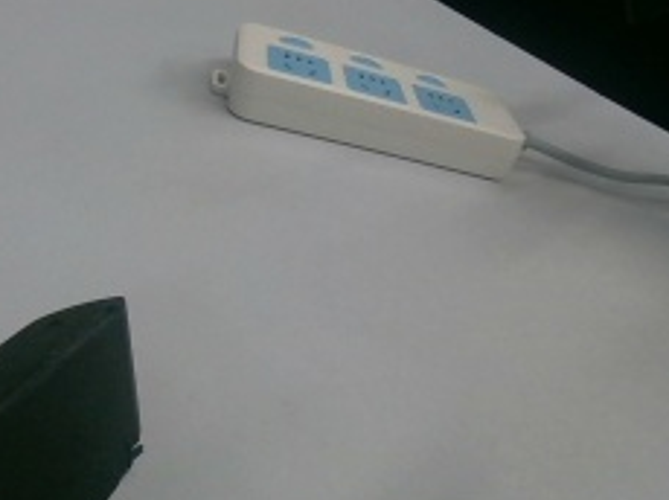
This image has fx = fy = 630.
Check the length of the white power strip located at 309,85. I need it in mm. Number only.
163
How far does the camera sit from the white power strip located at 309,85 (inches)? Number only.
12.5
